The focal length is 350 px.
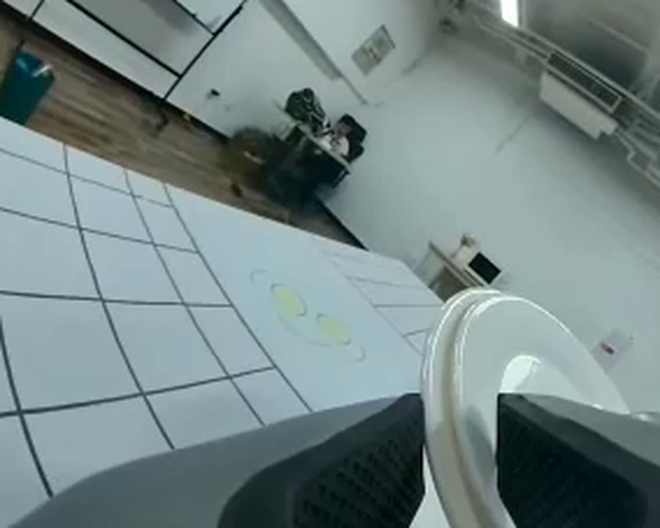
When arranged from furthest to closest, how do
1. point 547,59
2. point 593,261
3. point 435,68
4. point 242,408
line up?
point 435,68 > point 593,261 > point 547,59 > point 242,408

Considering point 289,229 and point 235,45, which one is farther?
point 235,45

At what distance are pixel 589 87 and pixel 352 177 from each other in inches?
117.18

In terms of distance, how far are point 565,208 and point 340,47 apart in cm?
309.8

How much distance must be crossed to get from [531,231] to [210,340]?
3.76m

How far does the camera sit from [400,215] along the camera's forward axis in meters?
4.07

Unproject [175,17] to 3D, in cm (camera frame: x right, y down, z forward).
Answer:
(-135.9, -184.3, 248.8)

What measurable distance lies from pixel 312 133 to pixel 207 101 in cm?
113.3

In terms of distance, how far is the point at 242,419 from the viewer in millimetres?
233

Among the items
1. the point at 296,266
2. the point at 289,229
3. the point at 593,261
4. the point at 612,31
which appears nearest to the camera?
the point at 296,266

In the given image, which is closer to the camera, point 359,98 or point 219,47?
point 219,47

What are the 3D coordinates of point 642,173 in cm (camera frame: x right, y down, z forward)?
(333.0, -96.0, 269.7)

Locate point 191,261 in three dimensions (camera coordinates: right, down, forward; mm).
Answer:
(-128, -1, 341)

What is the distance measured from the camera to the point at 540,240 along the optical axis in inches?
127.25

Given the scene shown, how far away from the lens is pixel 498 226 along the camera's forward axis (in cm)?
348.1

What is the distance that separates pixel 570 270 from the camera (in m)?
3.04

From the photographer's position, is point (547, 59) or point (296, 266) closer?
point (296, 266)

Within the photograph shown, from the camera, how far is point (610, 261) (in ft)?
9.28

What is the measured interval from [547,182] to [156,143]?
3.69 meters

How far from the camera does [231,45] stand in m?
3.00

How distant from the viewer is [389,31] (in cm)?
365.6

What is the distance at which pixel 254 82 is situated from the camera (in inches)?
135.33

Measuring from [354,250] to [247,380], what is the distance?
1.888 ft
